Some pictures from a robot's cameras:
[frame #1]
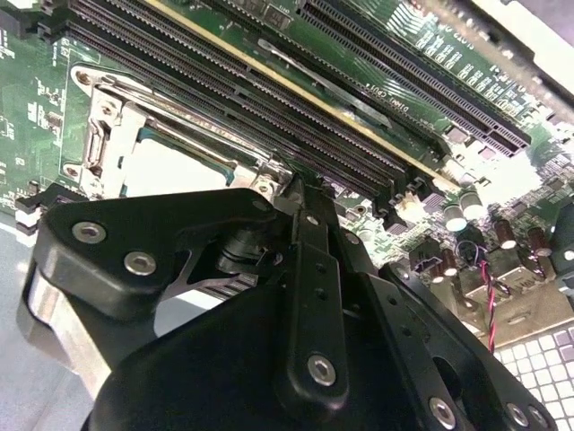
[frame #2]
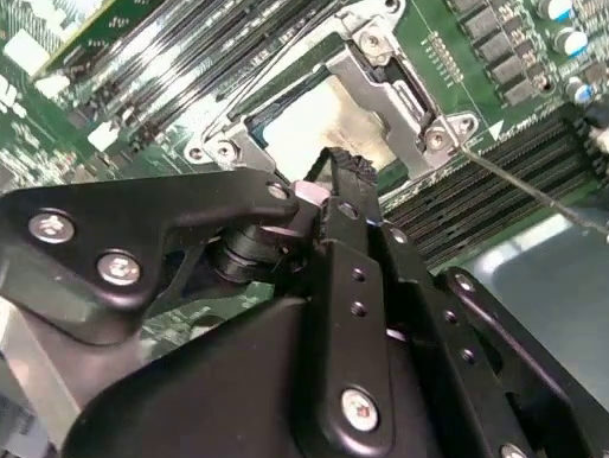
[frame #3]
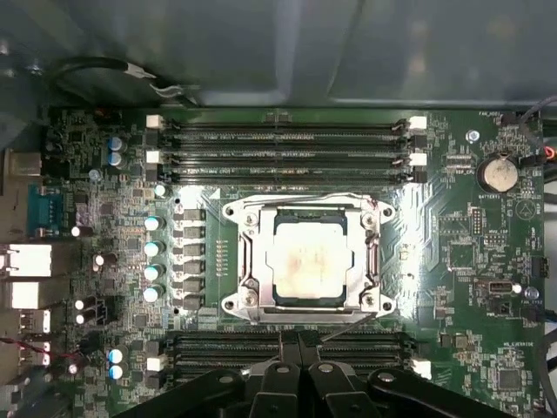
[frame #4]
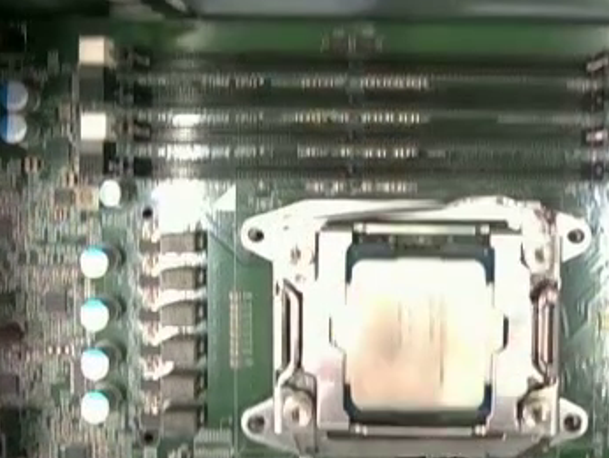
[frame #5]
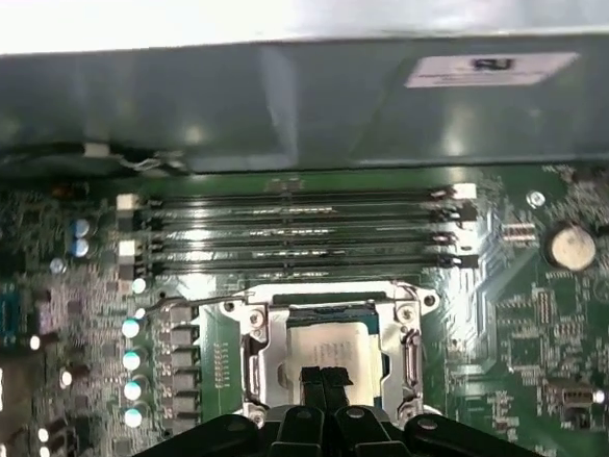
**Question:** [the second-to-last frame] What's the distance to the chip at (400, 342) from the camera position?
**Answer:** 19.8 cm

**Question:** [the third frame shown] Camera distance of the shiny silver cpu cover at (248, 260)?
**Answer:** 20.2 cm

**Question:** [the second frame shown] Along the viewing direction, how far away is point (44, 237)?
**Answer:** 6.7 cm

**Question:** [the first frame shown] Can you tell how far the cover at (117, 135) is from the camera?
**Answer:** 14.5 cm

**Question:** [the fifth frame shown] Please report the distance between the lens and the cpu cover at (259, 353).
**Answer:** 18.6 cm

